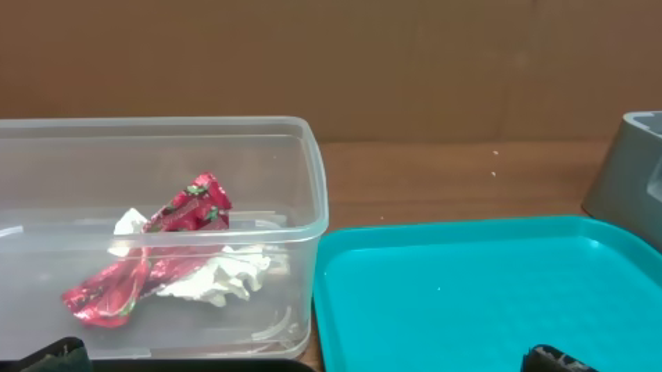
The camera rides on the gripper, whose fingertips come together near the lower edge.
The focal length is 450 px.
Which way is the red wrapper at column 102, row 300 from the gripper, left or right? left
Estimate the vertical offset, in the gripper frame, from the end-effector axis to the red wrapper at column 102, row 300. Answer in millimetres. down 99 millimetres
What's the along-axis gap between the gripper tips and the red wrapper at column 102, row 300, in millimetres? about 146 millimetres
